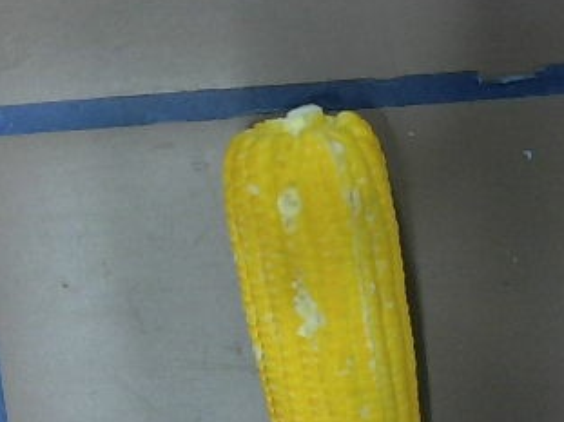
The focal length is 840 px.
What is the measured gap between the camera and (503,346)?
29.4cm

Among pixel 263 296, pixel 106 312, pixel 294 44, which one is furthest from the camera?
pixel 106 312

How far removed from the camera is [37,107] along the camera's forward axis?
28.4 cm

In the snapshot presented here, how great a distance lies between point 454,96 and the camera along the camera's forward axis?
277 mm

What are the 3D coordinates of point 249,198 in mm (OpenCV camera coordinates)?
(-9, -4, 243)

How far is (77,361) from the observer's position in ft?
0.987

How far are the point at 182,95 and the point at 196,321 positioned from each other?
7.9 cm

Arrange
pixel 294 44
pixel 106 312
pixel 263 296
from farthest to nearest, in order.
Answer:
pixel 106 312
pixel 294 44
pixel 263 296

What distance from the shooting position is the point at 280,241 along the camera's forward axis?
24.1 cm

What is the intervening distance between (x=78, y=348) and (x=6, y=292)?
3.2cm

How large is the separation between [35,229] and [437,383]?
0.150m

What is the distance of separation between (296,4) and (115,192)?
8.8cm

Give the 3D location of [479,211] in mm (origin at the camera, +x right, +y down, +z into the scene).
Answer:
(68, 0, 284)

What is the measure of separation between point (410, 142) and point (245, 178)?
0.067m

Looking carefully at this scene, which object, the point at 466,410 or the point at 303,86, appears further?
the point at 466,410

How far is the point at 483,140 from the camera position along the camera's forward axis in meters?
0.280

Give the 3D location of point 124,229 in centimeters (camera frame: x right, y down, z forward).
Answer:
(-5.4, 0.6, 29.1)

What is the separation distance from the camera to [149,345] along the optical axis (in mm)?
299

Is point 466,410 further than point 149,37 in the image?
Yes

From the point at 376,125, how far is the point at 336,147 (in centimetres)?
4.6

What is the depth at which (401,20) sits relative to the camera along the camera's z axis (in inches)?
10.76

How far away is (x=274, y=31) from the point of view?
0.276 meters
